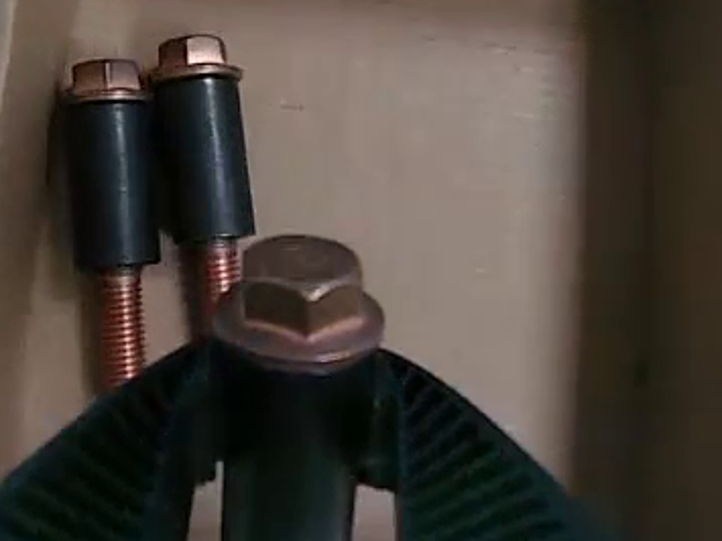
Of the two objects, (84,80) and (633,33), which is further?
(633,33)

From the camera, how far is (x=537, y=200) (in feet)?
0.73

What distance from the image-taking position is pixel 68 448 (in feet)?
0.34

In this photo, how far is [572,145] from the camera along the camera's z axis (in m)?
0.22

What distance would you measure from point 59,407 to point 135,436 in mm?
99

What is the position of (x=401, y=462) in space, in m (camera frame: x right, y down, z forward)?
(0.005, 0.022, 0.105)

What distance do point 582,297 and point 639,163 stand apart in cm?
3.6

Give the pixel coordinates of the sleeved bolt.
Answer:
[295, 312]

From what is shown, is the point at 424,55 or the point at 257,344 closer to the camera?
the point at 257,344

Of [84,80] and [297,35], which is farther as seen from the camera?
[297,35]

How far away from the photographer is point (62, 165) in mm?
196

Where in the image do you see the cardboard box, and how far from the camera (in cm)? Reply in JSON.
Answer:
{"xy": [704, 238], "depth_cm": 20.2}

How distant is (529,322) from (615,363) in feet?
0.08

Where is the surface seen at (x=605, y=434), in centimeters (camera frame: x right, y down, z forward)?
(5.8, 3.9, 22.2)

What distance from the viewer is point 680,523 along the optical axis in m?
0.21

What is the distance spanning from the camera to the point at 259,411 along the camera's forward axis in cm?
11.6

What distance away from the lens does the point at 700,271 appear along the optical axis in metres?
0.20

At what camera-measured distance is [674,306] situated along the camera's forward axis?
0.21m

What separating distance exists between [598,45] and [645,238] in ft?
0.16
